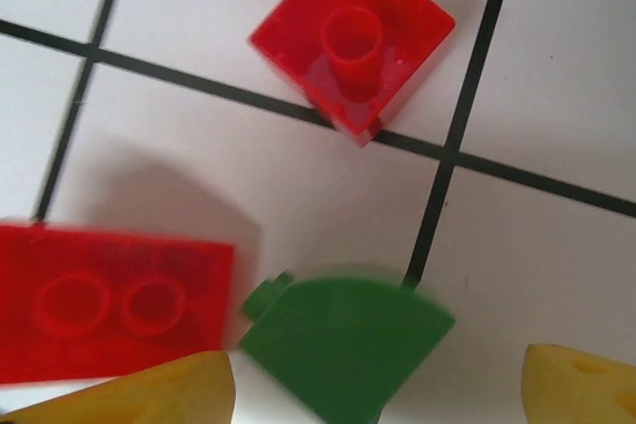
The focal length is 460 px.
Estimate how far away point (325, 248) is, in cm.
11.7
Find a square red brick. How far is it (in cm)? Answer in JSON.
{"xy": [352, 31], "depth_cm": 9.9}
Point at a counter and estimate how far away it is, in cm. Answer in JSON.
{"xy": [597, 73], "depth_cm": 11.5}
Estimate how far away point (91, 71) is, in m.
0.122
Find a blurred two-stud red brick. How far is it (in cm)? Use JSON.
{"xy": [111, 297], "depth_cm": 9.9}
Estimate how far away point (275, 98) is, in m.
0.119
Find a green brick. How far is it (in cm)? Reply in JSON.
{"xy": [341, 349], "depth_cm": 8.5}
